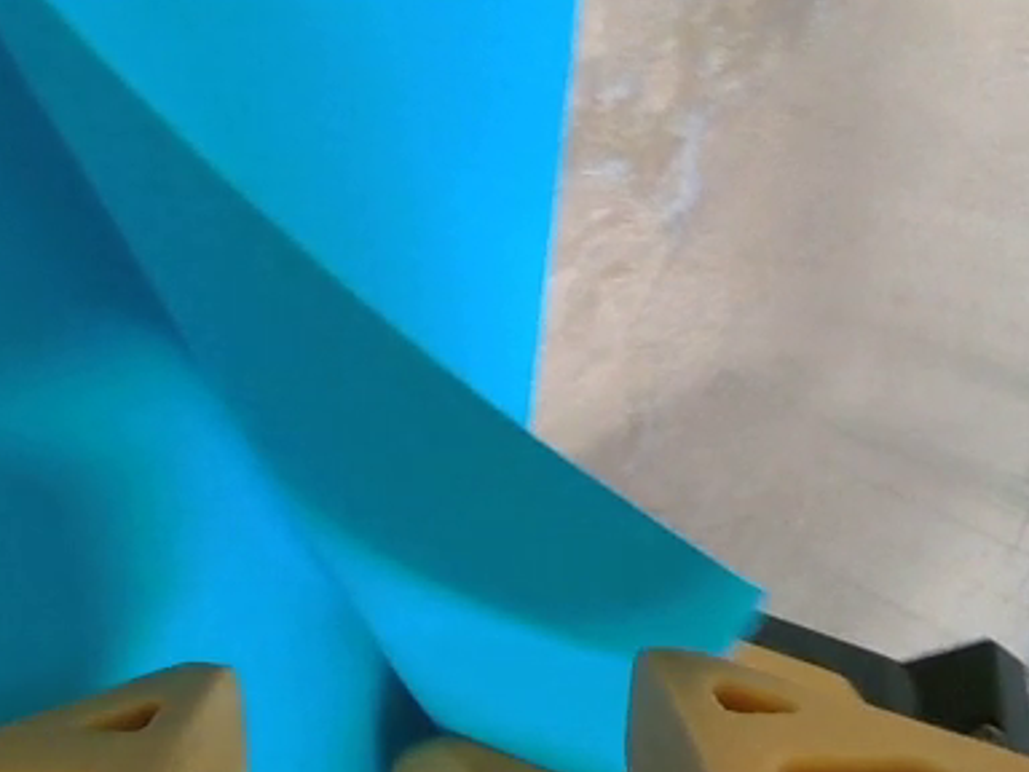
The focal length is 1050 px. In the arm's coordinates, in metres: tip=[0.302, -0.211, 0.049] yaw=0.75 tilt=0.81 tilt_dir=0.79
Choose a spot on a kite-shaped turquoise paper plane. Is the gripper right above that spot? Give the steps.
Kite-shaped turquoise paper plane: at (87, 44)
Going straight down, the gripper lands at: (235, 562)
Offset right in the picture ≈ -0.010 m
Offset up in the picture ≈ 0.056 m
Picture right, in the arm's axes = (cos(yaw), sin(yaw)) = (cos(0.75), sin(0.75)) = (0.732, 0.682)
Picture up, in the arm's axes = (-sin(yaw), cos(yaw)) = (-0.682, 0.732)
Move = offset right · picture right + offset up · picture up = -0.010 · (0.732, 0.682) + 0.056 · (-0.682, 0.732) = (-0.046, 0.034) m
Goal = tip + move = (0.302, -0.211) + (-0.046, 0.034) = (0.256, -0.177) m
Distance to move = √((-0.046)² + 0.034²) = 0.057 m
Lined up (within 0.02 m)? 0.057 ≥ 0.02, so no
